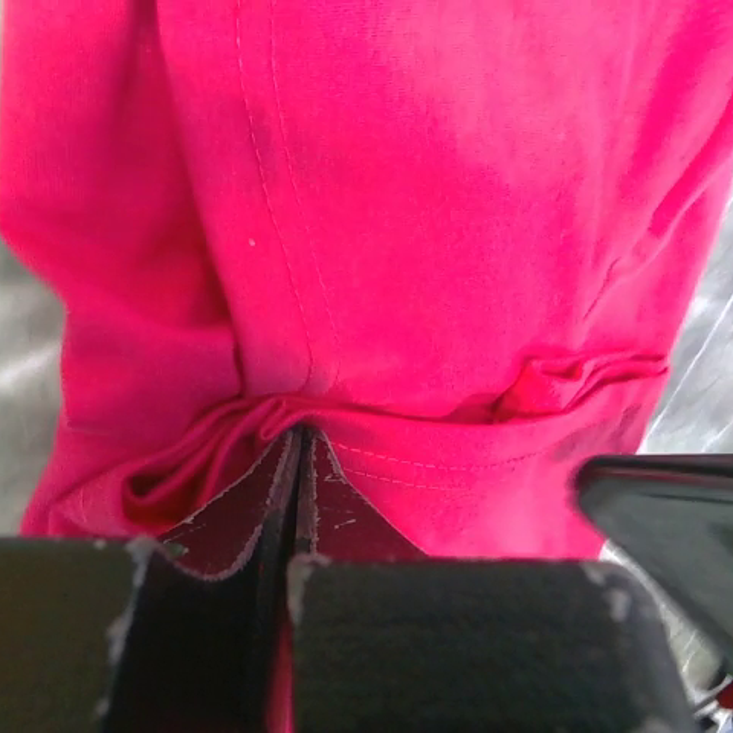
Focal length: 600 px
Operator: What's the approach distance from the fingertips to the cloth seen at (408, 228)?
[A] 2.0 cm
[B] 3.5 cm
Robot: B
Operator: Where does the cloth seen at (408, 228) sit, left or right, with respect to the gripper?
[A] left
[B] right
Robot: B
